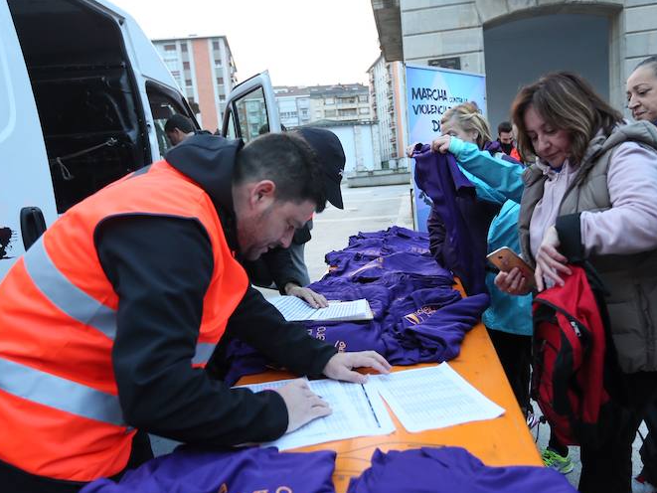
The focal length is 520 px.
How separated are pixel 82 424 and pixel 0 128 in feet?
5.14

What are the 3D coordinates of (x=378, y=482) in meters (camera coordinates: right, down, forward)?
(0.09, 0.44, 0.95)

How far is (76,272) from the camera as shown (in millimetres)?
1081

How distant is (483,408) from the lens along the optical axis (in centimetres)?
130

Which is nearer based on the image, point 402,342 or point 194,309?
point 194,309

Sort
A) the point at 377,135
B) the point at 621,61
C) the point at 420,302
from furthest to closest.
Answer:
the point at 377,135 > the point at 621,61 > the point at 420,302

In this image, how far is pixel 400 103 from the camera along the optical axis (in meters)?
48.0

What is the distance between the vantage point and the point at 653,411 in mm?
1921

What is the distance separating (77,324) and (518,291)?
4.51 ft

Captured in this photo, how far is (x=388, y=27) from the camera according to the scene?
12.8 m

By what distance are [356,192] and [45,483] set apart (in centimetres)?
2366

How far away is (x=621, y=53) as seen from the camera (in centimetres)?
804

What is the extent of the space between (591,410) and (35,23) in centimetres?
434

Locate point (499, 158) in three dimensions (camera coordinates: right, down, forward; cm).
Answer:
(84, -43, 251)

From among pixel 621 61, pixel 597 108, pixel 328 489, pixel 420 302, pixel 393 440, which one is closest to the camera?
pixel 328 489

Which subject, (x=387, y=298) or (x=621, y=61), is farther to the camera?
(x=621, y=61)

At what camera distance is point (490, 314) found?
7.83 ft

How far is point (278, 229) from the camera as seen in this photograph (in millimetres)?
1340

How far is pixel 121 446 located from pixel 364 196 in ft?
65.2

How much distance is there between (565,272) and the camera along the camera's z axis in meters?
1.41

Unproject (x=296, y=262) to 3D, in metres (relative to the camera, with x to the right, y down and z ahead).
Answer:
(-0.20, 0.11, 3.32)

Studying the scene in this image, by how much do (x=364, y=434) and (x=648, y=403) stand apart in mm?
915

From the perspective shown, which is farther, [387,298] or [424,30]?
[424,30]
